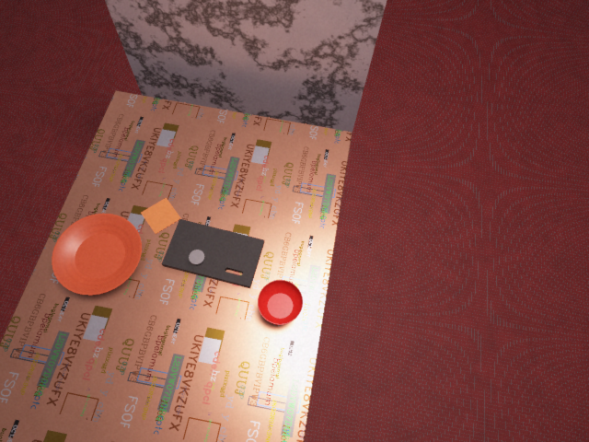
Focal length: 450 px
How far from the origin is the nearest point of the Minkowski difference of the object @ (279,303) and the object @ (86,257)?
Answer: 268 mm
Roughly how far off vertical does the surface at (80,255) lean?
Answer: 89°
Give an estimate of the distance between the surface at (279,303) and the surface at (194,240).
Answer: 233 mm
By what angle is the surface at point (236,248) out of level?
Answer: 0°
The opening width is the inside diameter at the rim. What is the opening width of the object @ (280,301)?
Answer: 91 mm
